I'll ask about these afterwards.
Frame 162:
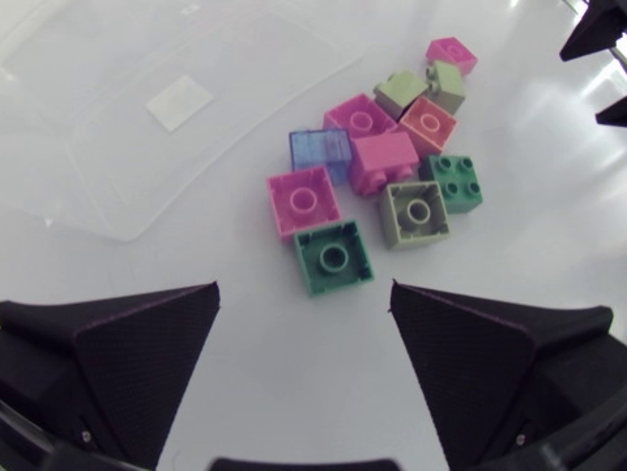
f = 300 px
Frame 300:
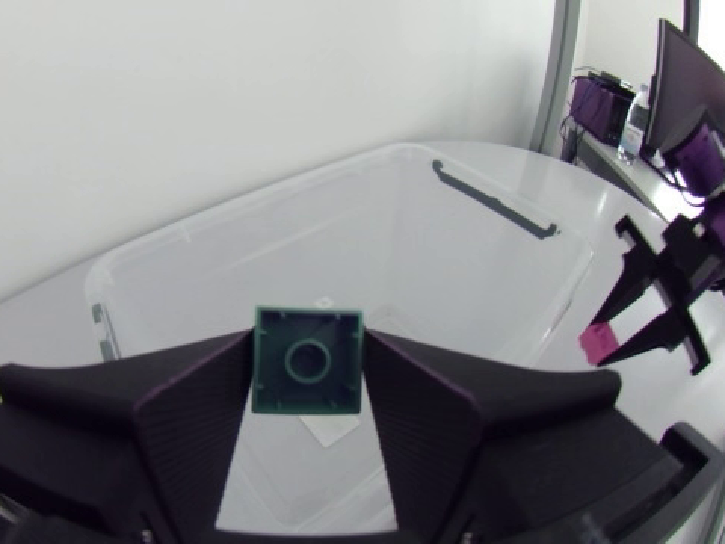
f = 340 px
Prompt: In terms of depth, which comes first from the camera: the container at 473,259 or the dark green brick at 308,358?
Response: dark green brick

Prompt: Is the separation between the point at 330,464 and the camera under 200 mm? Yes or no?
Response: No

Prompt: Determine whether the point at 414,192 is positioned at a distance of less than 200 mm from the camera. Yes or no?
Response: No

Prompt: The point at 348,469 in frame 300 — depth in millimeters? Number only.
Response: 253

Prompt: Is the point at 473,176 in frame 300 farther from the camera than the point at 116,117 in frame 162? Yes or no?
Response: Yes

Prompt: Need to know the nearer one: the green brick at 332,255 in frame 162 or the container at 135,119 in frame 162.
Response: green brick

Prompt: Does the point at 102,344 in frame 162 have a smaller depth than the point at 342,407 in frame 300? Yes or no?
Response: Yes

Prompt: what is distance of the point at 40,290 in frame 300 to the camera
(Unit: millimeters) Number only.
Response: 333

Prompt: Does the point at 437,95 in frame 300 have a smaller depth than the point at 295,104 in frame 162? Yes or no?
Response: No

